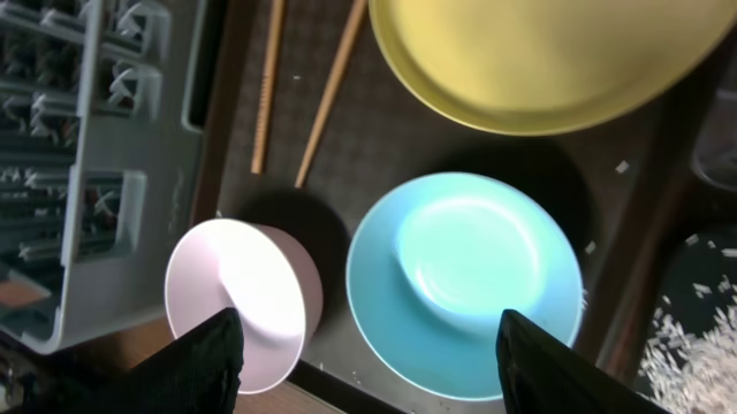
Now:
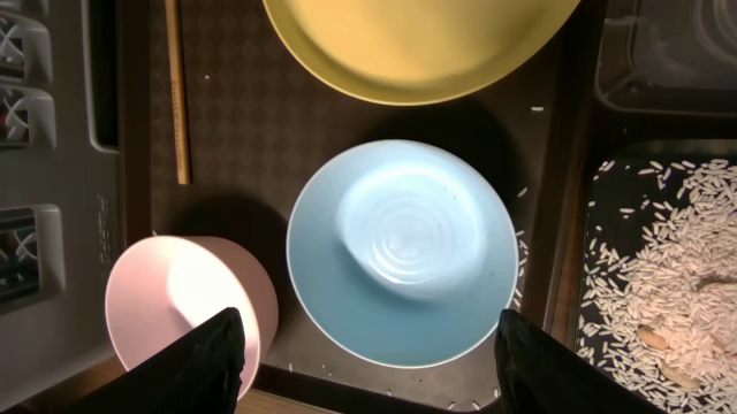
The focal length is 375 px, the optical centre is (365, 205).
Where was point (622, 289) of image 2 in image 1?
[680, 366]
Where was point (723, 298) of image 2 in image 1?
out of view
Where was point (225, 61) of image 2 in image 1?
[317, 65]
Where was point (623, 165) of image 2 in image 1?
[706, 240]
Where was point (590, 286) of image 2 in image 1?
[645, 356]
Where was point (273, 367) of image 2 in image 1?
[306, 363]
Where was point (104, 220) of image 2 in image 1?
[178, 192]
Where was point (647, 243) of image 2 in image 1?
[718, 325]
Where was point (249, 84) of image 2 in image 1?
[336, 91]
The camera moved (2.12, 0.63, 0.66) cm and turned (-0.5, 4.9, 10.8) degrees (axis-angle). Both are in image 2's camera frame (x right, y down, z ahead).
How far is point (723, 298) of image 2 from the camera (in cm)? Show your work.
Match in image 1: out of view, so can't triangulate
Depth: about 19.1 cm
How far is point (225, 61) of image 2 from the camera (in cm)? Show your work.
Match in image 1: (317, 65)
Lens distortion: small
Corrected for the turn = (317, 65) rotated by (0.5, -4.9, -10.8) degrees = (258, 74)
Parallax in x = 258 - 225 = 33 px
Pixels from centre = 258 - 365 = -107 px
Depth = (focal length * move right - pixels from centre * move ahead) / parallax = (375 * 2.12 - (-107) * 0.66) / 33 = (795 - (-70.62)) / 33 = 865.62 / 33 = 26.2 cm
